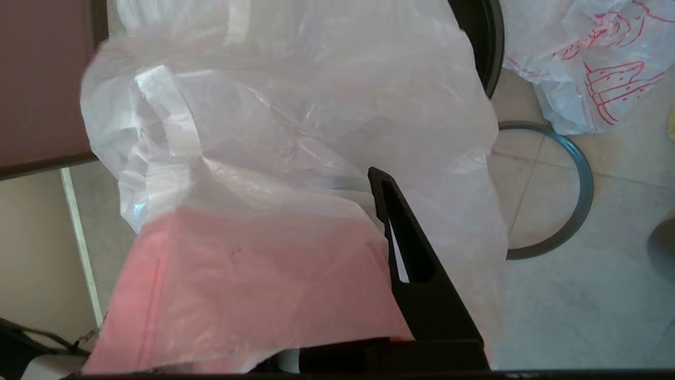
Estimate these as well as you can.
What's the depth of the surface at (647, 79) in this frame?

about 18.2 in

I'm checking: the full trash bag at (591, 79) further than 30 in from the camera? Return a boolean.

false

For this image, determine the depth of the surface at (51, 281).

about 34.6 in

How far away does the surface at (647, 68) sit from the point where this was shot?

about 17.8 in

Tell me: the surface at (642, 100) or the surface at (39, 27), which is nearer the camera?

the surface at (642, 100)

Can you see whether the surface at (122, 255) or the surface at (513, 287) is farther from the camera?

the surface at (122, 255)

